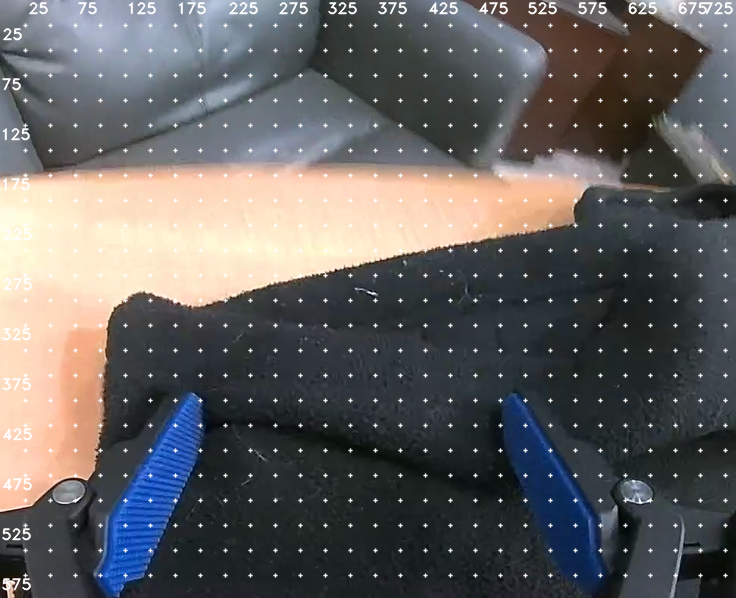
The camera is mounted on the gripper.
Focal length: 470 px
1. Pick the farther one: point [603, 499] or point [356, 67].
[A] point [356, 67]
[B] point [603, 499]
A
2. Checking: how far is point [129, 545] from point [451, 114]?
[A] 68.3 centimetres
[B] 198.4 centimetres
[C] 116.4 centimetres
A
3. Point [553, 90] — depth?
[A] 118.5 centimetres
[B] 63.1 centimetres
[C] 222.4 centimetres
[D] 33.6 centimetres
A
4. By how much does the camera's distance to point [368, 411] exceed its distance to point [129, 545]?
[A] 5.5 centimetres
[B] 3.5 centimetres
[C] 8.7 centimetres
A
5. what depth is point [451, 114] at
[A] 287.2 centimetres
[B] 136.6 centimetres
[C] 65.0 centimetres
C
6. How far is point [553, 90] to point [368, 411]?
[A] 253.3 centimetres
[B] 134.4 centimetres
B
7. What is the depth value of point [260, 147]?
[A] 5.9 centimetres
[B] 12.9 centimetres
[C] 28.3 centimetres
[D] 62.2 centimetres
D
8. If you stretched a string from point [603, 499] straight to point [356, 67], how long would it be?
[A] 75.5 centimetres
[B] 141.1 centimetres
A
